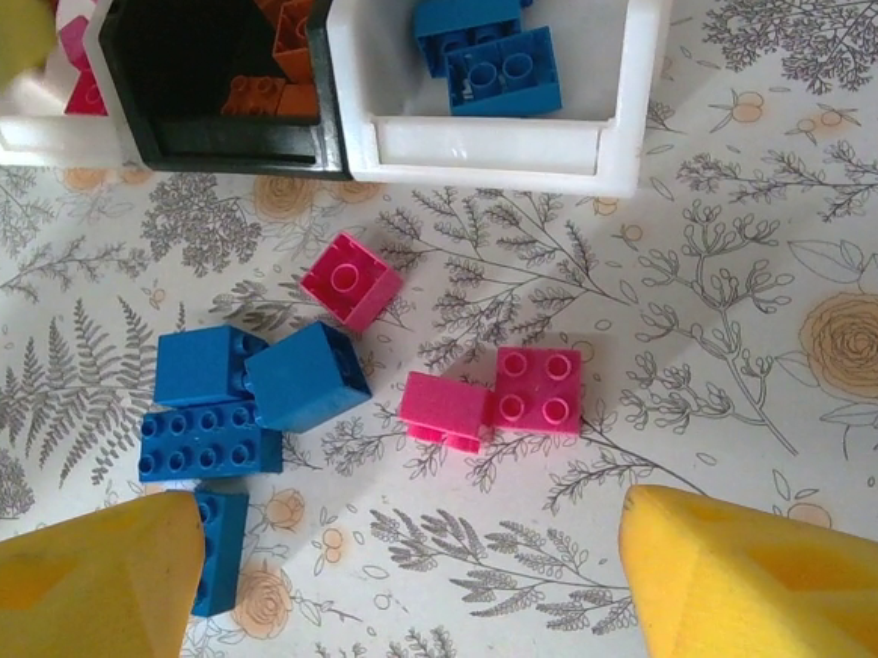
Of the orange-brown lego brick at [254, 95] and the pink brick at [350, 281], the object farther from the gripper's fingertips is the orange-brown lego brick.
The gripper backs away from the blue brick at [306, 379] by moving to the right.
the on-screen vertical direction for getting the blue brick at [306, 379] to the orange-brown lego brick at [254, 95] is up
